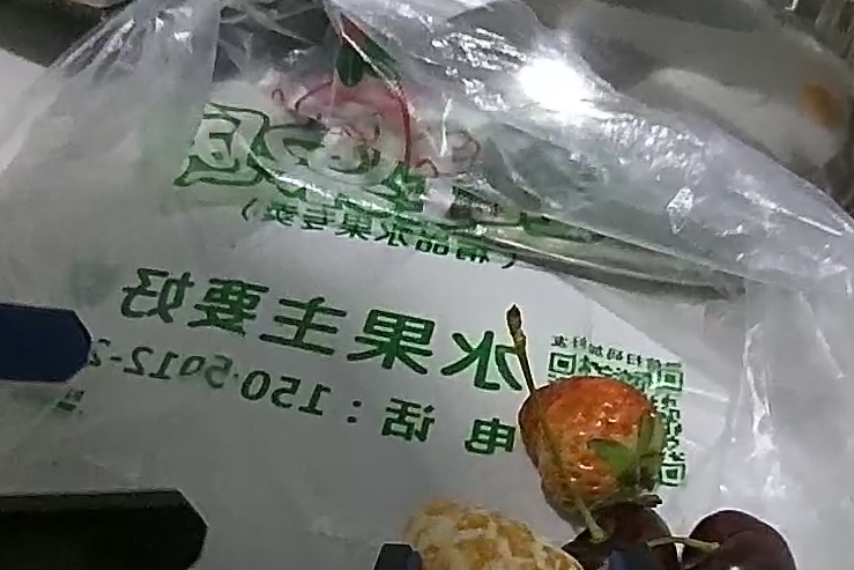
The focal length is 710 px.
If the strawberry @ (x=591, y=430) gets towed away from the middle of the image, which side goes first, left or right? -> right
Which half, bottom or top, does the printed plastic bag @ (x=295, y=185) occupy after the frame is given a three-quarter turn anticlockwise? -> top
